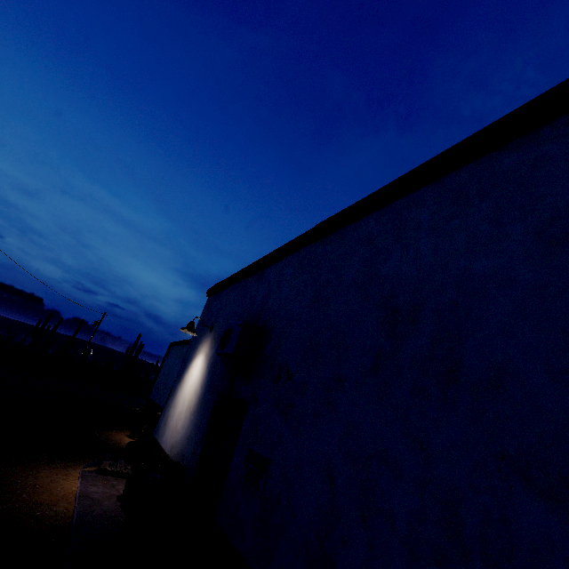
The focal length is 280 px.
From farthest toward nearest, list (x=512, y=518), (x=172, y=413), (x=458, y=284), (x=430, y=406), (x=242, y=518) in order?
(x=172, y=413), (x=242, y=518), (x=458, y=284), (x=430, y=406), (x=512, y=518)

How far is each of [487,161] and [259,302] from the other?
4.00m

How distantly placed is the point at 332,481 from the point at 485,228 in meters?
2.47

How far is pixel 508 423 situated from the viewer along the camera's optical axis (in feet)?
5.44

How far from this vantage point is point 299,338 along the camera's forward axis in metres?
3.83

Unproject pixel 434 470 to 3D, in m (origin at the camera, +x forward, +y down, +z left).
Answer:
(1.86, 1.22, -0.98)

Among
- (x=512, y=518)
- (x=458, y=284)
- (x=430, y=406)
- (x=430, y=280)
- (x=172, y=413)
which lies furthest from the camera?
(x=172, y=413)

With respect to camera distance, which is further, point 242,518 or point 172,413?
point 172,413

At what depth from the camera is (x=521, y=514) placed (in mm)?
1462

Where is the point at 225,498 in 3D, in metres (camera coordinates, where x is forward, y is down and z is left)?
(3.62, 2.72, 0.75)

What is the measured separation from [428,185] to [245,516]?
163 inches

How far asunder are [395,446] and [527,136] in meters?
2.73

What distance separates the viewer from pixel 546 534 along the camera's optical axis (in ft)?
4.48

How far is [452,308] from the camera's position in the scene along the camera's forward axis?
88.2 inches

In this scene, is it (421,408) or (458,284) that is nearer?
(421,408)

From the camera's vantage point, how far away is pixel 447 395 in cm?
200

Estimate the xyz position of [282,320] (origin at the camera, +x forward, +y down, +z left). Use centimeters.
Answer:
(442, 56, 3)

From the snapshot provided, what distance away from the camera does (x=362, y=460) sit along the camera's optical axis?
90.9 inches

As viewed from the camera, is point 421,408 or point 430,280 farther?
point 430,280

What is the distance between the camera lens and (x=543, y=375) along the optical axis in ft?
5.33

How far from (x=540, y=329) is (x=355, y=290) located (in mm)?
1755

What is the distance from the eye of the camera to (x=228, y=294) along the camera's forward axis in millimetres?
7395

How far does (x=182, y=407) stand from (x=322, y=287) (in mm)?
4697
